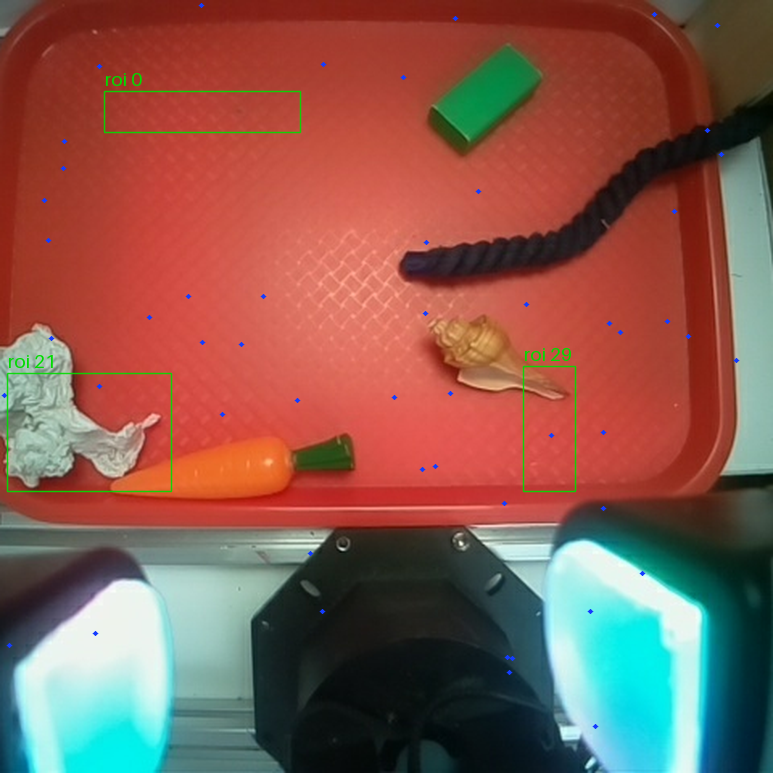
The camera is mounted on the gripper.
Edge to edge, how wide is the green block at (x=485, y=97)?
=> Approx. 1.3 inches.
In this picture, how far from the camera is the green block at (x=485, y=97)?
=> Approx. 11.1 inches.
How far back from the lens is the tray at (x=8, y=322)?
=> Approx. 11.0 inches.
